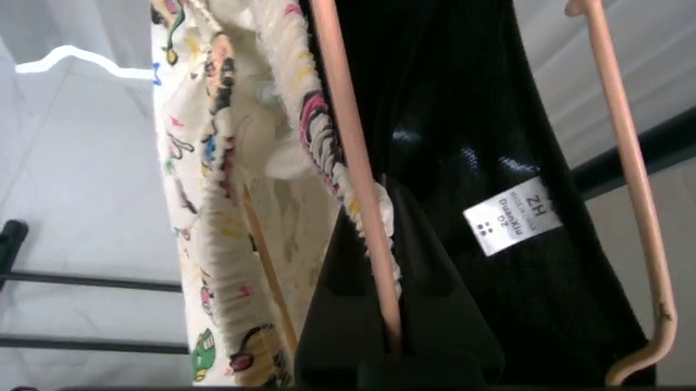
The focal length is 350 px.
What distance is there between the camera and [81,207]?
0.97 meters

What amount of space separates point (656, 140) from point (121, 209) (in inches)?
70.72

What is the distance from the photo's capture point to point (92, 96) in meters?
1.10

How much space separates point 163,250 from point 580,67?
1.36 metres

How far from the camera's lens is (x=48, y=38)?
1.03m

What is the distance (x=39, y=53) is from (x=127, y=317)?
84.0cm

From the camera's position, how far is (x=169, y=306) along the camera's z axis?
941 mm

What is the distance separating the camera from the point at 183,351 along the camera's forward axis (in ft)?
2.97

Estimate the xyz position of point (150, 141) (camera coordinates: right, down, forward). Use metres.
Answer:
(-0.614, -0.160, 1.099)

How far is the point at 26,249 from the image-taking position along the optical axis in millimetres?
886

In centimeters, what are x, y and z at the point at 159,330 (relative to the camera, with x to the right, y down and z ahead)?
(-49.0, 36.2, 91.2)

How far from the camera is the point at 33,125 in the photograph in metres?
1.01

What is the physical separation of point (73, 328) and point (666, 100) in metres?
1.88

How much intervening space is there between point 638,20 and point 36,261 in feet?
5.53

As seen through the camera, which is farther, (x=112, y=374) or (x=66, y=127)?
(x=66, y=127)

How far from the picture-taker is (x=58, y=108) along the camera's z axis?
1047mm

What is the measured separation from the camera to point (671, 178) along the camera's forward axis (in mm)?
1100

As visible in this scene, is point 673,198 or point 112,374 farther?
point 673,198

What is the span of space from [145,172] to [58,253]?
308mm

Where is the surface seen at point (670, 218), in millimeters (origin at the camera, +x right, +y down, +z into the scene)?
(1010, 83, 1084)

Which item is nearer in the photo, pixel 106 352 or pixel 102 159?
pixel 106 352
